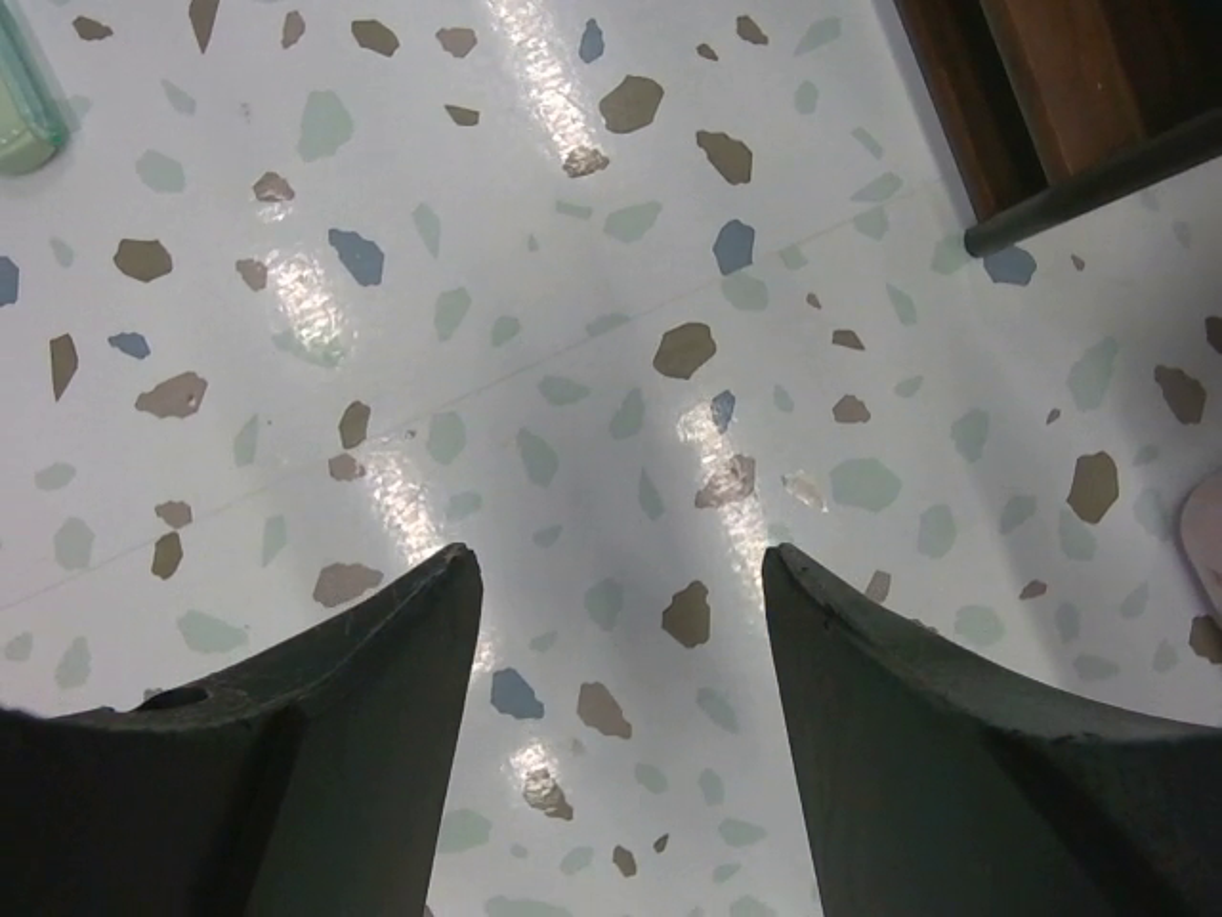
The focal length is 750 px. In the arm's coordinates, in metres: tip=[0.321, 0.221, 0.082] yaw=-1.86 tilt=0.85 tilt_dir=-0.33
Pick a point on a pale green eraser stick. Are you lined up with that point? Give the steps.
Pale green eraser stick: at (31, 125)
Spot straight below the gripper: (611, 524)
Error right in the picture ≈ -0.154 m
Error up in the picture ≈ 0.108 m
Picture right, in the arm's axes = (cos(yaw), sin(yaw)) = (cos(-1.86), sin(-1.86)) = (-0.285, -0.958)
Picture up, in the arm's axes = (-sin(yaw), cos(yaw)) = (0.958, -0.285)
Move = error right × picture right + error up × picture up = -0.154 × (-0.285, -0.958) + 0.108 × (0.958, -0.285) = (0.147, 0.117) m
New position = tip + move = (0.321, 0.221) + (0.147, 0.117) = (0.468, 0.338) m
Length of the move = √(0.147² + 0.117²) = 0.188 m
Lined up (within 0.02 m)? 0.188 ≥ 0.02, so no
